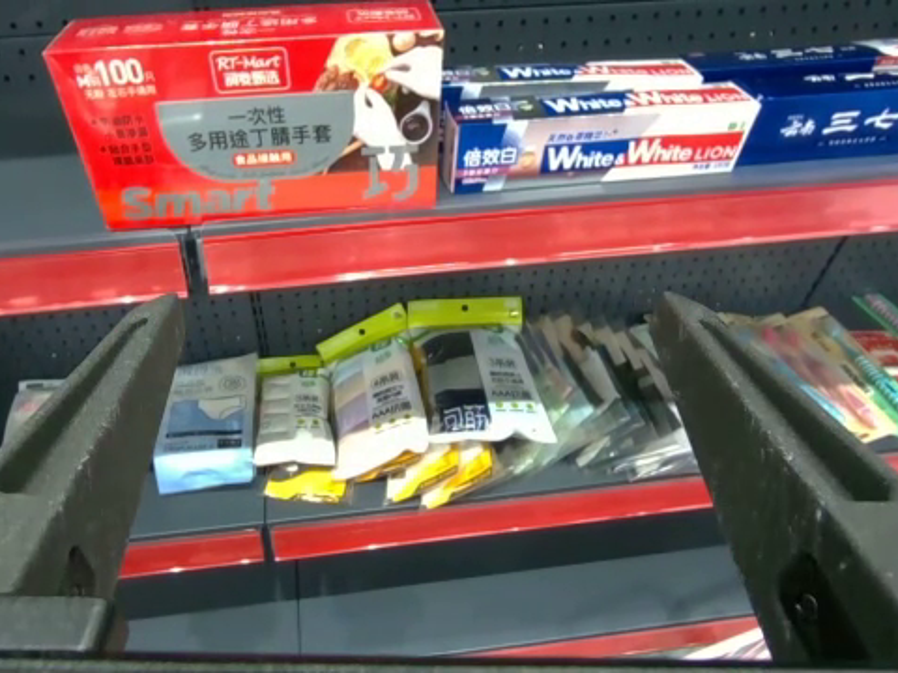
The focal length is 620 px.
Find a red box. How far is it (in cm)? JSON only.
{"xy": [246, 85], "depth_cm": 37.1}
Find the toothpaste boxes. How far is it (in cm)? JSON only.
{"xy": [614, 152], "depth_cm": 43.9}
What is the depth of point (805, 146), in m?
0.466
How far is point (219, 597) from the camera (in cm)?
100.6
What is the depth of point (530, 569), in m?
1.017
